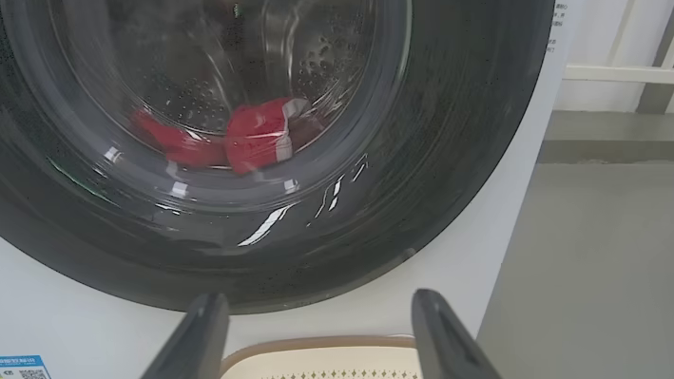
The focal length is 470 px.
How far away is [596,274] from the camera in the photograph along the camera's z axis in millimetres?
934

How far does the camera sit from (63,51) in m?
0.419

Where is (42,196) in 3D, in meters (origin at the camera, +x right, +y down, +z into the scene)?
(-0.246, 0.005, 0.378)

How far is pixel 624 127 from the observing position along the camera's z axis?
1.527 m

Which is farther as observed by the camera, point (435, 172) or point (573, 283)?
point (573, 283)

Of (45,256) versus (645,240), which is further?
(645,240)

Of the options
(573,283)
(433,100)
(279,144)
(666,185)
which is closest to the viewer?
(433,100)

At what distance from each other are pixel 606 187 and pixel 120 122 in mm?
1273

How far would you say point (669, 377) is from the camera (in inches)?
27.51

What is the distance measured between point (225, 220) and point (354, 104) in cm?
16.4

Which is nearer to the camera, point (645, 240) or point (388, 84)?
point (388, 84)

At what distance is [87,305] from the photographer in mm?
466

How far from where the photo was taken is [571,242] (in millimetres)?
1042

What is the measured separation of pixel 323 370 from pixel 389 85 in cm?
34.1

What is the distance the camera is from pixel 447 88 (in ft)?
1.248

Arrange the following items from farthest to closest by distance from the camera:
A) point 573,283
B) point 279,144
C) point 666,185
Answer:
point 666,185 > point 573,283 > point 279,144

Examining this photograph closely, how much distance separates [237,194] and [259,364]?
20.8 centimetres

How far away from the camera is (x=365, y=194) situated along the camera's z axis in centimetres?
41.9

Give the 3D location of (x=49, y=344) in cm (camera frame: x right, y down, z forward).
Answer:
(-32.2, 17.2, 48.3)

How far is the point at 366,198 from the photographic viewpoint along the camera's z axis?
418mm

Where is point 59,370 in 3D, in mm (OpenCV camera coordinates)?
(-327, 212, 503)

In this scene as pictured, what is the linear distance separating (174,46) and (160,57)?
0.018 meters

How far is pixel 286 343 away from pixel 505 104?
1.132ft
